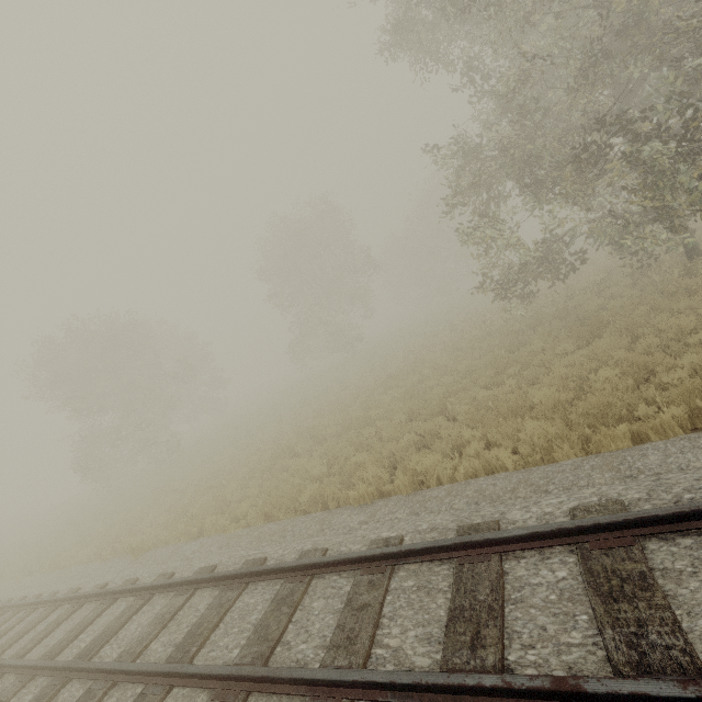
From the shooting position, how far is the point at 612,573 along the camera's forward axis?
10.5 feet

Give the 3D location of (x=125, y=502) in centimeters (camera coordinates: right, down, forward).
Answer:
(-1224, 825, 1906)

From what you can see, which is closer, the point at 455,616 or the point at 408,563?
the point at 455,616

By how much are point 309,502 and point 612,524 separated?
20.7 ft

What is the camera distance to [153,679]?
15.4 ft

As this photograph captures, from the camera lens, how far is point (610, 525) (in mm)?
3564

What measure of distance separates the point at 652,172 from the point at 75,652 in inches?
620

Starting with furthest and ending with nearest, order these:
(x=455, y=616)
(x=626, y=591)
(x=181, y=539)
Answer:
(x=181, y=539) → (x=455, y=616) → (x=626, y=591)

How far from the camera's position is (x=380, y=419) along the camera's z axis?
41.0 feet

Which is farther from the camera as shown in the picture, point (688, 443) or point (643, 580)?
point (688, 443)

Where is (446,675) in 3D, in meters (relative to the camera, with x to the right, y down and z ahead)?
(0.79, 2.66, 2.88)

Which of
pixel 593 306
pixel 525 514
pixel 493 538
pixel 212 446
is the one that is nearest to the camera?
pixel 493 538

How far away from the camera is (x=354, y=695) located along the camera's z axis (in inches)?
128

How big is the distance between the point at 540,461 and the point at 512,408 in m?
1.90

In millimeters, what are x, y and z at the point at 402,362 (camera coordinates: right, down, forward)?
(2947, 665, 20281)

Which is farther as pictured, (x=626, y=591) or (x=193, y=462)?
(x=193, y=462)

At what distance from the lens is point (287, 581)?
534cm

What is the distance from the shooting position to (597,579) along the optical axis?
322 cm

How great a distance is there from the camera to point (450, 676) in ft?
9.40

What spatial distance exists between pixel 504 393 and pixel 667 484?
5694mm
